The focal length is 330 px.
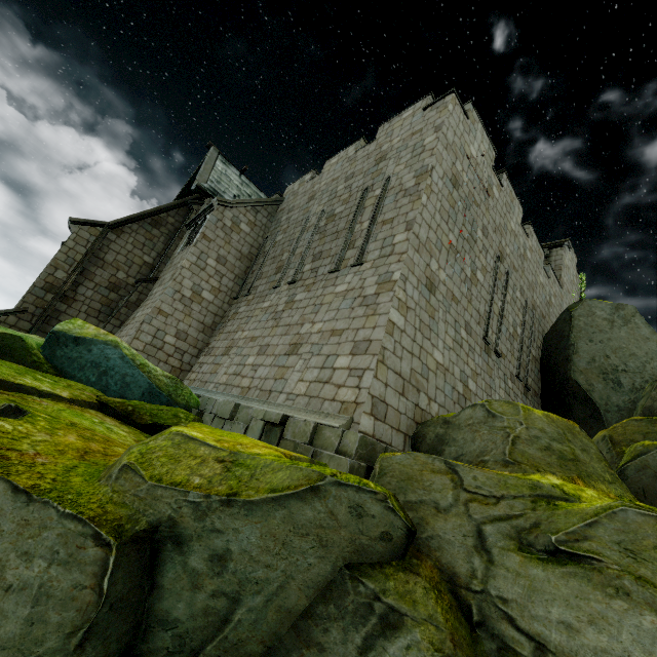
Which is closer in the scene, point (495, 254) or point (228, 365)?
point (228, 365)

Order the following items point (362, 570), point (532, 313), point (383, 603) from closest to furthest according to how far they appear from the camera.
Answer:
1. point (383, 603)
2. point (362, 570)
3. point (532, 313)

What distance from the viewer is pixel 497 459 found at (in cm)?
422

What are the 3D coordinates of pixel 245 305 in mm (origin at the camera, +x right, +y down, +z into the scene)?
(-3392, -948, 13484)

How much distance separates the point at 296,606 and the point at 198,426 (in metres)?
2.86

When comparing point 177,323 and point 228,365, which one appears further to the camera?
point 177,323

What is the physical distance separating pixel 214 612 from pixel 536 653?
2.50m

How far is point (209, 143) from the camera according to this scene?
73.0 feet

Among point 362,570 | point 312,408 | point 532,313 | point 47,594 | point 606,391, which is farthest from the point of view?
point 532,313

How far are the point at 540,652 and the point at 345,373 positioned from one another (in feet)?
15.3

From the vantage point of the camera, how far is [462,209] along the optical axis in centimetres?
1048

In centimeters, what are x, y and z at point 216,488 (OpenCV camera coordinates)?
(-103, 146, 300)

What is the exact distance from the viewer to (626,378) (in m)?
11.8

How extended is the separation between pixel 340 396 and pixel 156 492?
3868 millimetres

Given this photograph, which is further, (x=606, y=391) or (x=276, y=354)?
(x=606, y=391)

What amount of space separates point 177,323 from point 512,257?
544 inches

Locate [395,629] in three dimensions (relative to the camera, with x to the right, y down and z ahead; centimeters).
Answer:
(55, 248, 271)

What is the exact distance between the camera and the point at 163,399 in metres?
8.42

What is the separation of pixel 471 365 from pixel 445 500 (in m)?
6.81

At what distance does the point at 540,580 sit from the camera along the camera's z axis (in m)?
2.69

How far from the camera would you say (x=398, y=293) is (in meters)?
7.48

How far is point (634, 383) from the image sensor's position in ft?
38.3

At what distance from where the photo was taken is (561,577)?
2.60 m
